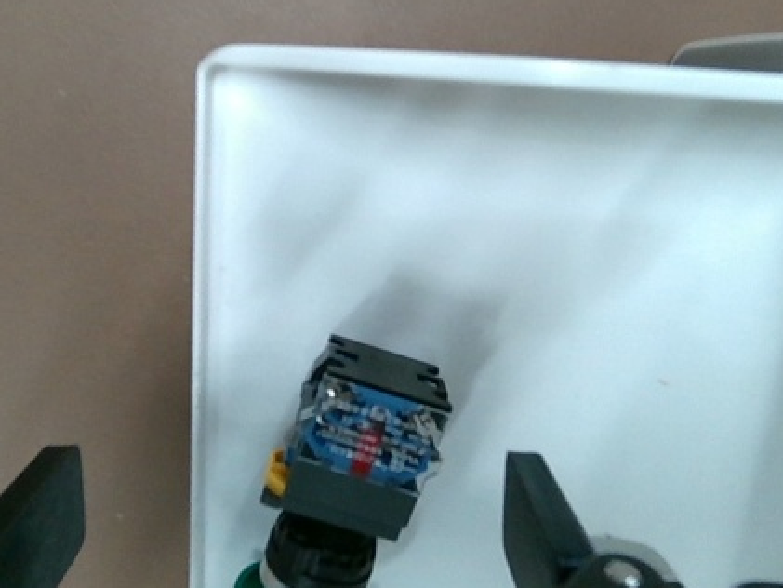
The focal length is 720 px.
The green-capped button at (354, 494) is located 2.4 cm from the end effector's fingertips.
